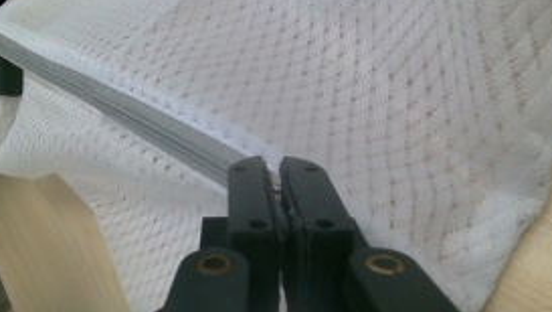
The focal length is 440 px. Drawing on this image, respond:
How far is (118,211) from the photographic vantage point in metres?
0.196

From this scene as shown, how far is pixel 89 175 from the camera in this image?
19.4cm

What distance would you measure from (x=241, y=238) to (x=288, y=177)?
2.4 centimetres

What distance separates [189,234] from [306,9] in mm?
103

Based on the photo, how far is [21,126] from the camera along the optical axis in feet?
0.663

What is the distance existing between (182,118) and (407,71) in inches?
3.09

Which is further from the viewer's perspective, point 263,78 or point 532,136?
point 263,78

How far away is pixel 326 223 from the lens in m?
0.078

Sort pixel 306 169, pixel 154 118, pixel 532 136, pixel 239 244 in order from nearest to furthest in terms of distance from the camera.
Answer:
pixel 239 244, pixel 306 169, pixel 532 136, pixel 154 118

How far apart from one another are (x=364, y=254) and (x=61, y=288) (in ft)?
0.693

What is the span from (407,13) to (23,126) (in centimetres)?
17.7

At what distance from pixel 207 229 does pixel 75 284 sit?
175 mm

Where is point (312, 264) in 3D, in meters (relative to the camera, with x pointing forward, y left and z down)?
(0.075, -0.006, 0.018)

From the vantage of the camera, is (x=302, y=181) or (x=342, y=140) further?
(x=342, y=140)

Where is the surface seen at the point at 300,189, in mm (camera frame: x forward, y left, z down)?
(90, -5, 7)

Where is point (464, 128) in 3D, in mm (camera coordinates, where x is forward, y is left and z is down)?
(138, -56, -8)

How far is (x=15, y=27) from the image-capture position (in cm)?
20.7

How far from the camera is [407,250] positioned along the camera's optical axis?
4.38 inches

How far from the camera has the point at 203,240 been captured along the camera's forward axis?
0.082 m

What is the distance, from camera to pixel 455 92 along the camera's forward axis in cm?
14.3

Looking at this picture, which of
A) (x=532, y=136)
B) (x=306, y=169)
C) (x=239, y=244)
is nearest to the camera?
(x=239, y=244)

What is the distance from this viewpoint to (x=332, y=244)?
7.5cm

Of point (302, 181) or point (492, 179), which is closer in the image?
point (302, 181)
